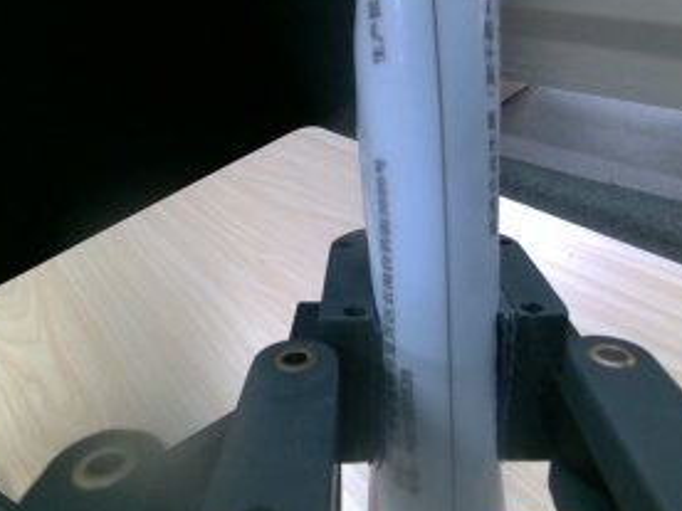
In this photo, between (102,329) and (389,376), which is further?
(102,329)

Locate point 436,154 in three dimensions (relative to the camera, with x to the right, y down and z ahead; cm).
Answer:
(1.2, -1.3, 6.9)

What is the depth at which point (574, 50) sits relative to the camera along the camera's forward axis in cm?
137.1

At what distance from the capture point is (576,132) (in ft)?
5.65

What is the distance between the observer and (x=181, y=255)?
0.48 metres

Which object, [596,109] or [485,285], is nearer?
[485,285]

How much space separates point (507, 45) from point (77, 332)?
4.786ft

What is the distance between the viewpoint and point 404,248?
0.07 metres

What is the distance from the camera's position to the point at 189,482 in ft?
0.21

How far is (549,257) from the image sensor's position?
378 millimetres

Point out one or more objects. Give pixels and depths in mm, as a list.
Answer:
- tube (431, 193): 71 mm

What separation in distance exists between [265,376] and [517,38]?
1.64 m

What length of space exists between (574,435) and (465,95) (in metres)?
0.05

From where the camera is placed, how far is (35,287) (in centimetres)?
49.8

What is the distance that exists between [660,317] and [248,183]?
39.6 centimetres

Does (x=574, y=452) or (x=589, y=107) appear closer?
(x=574, y=452)

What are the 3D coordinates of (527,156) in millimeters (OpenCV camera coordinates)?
(599, -317, 1680)

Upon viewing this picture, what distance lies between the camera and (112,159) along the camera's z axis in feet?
2.44
